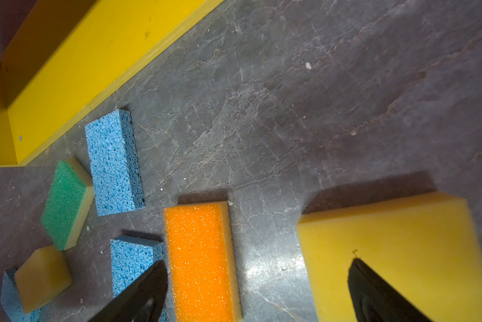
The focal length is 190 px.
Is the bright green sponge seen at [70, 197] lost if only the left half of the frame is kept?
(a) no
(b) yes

(a)

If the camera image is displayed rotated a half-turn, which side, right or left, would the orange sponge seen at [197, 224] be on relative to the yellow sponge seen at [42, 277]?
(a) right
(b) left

(b)

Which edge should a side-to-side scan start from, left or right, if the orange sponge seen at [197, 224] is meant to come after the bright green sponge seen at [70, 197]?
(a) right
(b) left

(b)

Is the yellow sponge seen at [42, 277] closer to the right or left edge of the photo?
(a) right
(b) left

(b)

